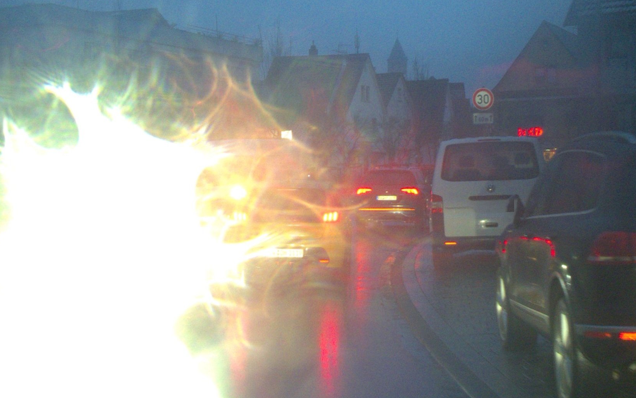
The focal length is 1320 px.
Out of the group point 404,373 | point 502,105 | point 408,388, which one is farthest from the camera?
point 502,105

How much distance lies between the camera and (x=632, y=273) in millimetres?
7257

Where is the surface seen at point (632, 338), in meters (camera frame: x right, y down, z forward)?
(1.72, 0.76, 7.25)

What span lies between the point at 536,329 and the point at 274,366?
7127 mm

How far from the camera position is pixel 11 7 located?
68595 mm

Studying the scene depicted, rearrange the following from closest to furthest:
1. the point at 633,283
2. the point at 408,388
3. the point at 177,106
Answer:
1. the point at 633,283
2. the point at 408,388
3. the point at 177,106

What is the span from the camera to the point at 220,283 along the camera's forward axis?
17.7 meters

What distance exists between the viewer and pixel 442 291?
16610 millimetres

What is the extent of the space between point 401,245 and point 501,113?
4661 mm

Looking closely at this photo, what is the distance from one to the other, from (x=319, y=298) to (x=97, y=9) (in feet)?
182

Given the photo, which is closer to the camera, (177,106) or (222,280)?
(222,280)

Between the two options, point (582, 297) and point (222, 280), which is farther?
point (222, 280)

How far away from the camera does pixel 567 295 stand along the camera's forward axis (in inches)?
289

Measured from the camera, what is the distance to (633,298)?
24.0 ft

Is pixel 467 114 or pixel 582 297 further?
pixel 467 114

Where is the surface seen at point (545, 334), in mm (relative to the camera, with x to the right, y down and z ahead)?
(1838, 1084, 10674)

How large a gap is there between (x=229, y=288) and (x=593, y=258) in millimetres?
10599

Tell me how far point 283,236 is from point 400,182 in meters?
16.5

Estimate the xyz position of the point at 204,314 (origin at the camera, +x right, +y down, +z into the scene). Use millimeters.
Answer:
(-1505, 1520, 17497)

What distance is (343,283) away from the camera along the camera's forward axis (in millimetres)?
17549

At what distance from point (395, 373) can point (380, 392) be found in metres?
0.88

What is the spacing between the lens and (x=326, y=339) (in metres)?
17.5

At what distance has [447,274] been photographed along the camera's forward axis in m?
19.3
